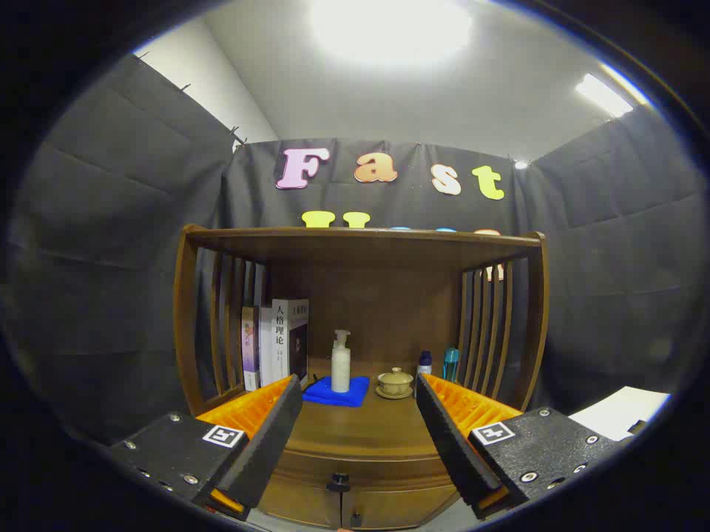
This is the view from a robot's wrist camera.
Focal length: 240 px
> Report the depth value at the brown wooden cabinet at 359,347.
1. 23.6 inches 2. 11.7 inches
1
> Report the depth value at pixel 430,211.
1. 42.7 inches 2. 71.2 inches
1
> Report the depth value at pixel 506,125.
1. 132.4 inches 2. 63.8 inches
2
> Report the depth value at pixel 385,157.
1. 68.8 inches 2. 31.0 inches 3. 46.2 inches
3
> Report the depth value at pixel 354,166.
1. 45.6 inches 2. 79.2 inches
1
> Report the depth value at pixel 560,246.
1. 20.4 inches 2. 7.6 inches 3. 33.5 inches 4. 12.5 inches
3
